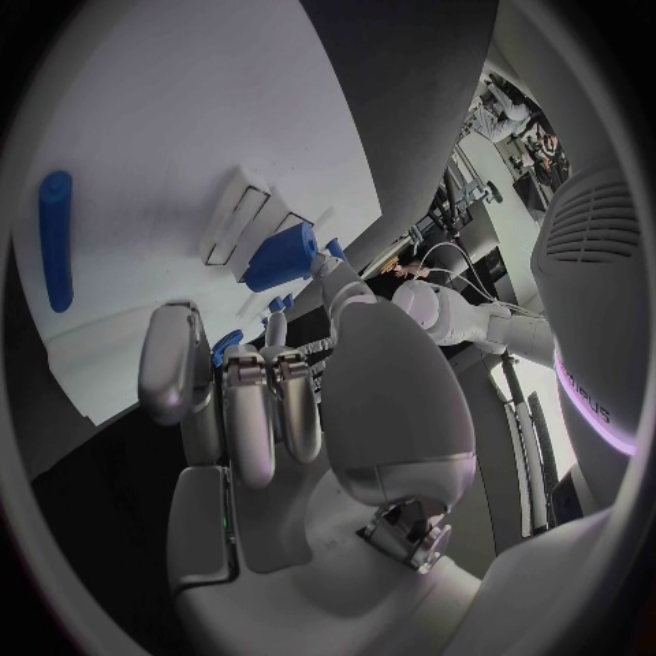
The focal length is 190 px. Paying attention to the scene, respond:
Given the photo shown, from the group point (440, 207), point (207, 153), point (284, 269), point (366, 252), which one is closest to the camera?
point (207, 153)

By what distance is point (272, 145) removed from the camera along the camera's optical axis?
81 mm

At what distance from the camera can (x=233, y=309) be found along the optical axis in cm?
22.3

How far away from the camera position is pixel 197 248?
10.3 centimetres

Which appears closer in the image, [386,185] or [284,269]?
[284,269]

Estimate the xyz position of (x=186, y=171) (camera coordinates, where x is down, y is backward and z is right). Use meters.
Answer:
(-0.058, -0.059, -0.064)

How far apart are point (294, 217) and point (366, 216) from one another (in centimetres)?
18.5

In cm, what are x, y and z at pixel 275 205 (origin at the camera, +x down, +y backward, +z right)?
(-6.2, -10.5, -3.1)

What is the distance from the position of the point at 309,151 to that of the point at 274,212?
1.62 inches

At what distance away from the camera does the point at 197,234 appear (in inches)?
3.70

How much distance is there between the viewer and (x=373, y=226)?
348 mm

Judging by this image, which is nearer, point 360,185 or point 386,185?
point 360,185

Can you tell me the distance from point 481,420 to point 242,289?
2135 millimetres

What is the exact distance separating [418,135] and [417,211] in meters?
0.379

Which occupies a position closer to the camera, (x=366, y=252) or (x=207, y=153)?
(x=207, y=153)

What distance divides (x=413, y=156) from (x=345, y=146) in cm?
14.4

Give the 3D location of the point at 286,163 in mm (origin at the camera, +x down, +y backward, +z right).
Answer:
(-83, -98, -24)

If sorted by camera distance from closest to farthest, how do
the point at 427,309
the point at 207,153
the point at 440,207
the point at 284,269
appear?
the point at 207,153 → the point at 284,269 → the point at 427,309 → the point at 440,207

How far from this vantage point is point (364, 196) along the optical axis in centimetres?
20.0

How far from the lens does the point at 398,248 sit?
1532 mm

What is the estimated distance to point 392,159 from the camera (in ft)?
0.554

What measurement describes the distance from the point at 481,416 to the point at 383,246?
5.987 feet

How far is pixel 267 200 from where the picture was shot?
0.098 metres
